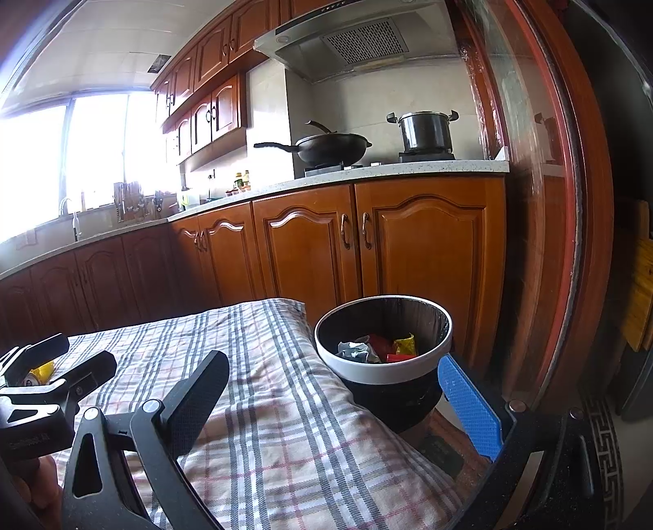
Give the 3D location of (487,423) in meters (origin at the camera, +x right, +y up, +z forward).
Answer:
(0.051, -0.047, 0.060)

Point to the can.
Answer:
(35, 377)

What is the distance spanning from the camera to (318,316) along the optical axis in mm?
968

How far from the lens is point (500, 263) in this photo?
0.579m

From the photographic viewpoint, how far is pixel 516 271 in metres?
0.636

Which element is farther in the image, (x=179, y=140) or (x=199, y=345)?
(x=179, y=140)

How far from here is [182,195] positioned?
1481 mm

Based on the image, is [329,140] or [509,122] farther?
[329,140]

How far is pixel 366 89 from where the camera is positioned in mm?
1071

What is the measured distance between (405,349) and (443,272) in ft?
1.222

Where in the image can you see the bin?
(383, 363)

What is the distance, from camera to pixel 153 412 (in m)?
0.059

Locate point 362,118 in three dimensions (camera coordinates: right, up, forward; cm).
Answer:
(16.3, 87.1, 114.7)

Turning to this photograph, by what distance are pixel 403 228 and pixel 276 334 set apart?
494 millimetres

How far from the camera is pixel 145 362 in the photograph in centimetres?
32.7

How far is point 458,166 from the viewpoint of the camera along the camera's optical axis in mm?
535

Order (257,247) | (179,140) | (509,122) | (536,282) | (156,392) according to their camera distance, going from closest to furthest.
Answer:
(156,392) < (536,282) < (509,122) < (257,247) < (179,140)

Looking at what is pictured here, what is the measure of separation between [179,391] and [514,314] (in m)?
0.862

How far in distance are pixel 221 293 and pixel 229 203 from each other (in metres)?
0.494
